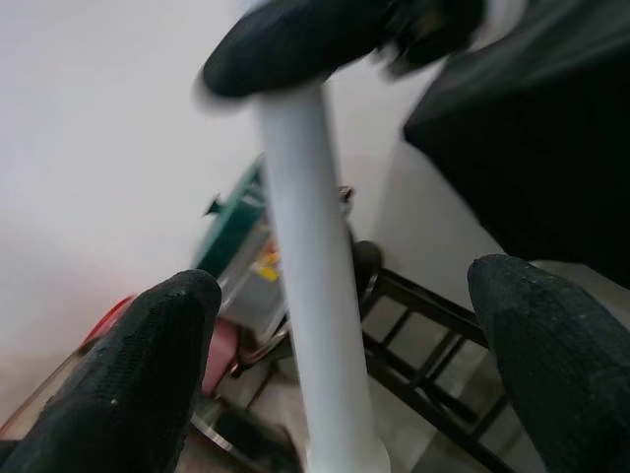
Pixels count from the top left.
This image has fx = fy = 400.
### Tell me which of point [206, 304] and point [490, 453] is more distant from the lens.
point [490, 453]

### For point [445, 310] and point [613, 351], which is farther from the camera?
point [445, 310]

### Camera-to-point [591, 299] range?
approx. 2.9 in

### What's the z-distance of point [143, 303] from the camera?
approx. 3.2 in

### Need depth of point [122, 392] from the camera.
approx. 2.4 in

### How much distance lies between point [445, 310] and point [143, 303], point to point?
approx. 32.6 in

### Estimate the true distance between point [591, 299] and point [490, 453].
approx. 37.0 in

